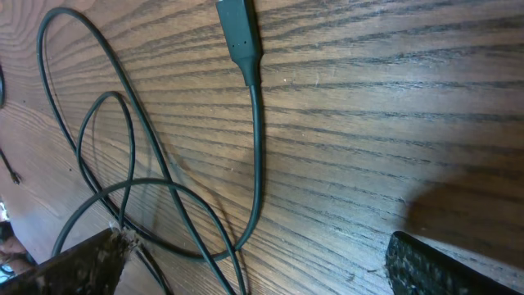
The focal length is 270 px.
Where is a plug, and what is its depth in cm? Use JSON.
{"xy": [237, 15], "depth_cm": 10.9}
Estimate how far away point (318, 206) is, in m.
0.122
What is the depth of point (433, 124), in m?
0.087
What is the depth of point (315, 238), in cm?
12.7
